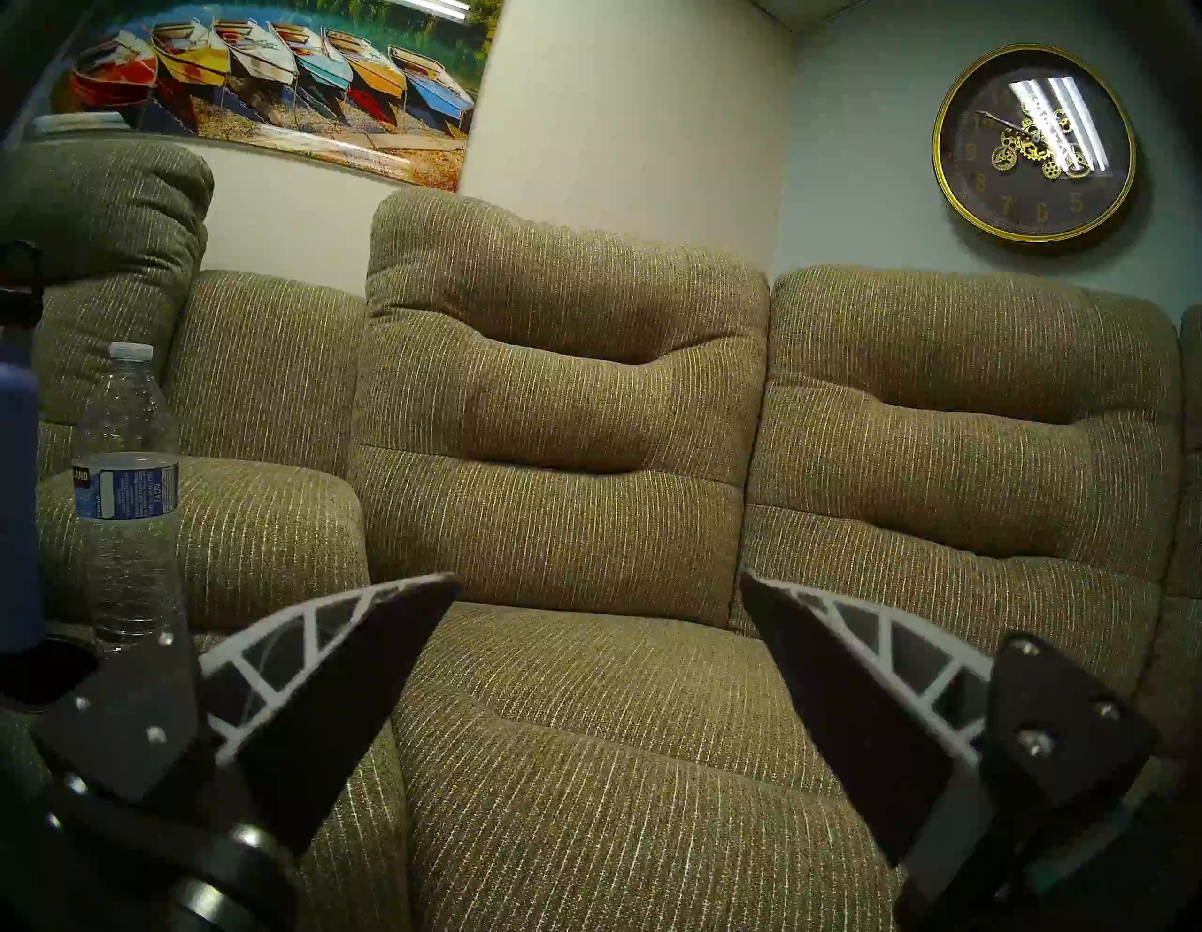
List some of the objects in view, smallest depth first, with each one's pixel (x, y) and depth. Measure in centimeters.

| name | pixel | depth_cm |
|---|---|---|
| beige striped sofa | [596, 433] | 70.2 |
| boat picture | [321, 64] | 85.4 |
| boat picture | [375, 71] | 91.9 |
| boat picture | [435, 94] | 100.2 |

